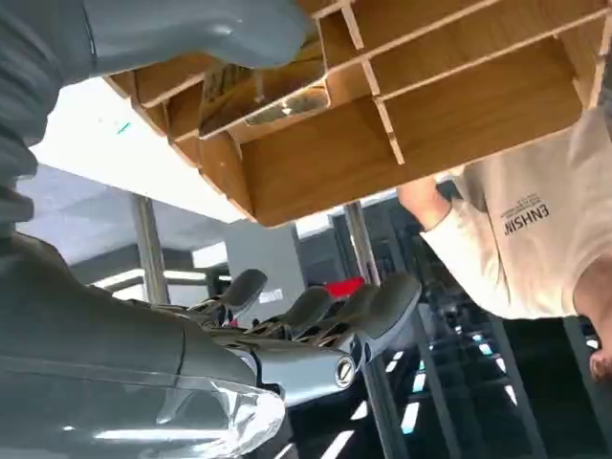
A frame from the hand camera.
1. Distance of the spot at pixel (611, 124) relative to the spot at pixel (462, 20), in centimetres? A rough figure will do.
roughly 79 centimetres
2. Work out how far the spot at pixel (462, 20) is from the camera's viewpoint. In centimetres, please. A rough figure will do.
It's 19 centimetres away.
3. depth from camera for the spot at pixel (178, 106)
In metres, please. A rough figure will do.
Looks like 0.20 metres.
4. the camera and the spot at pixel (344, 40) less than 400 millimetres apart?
yes
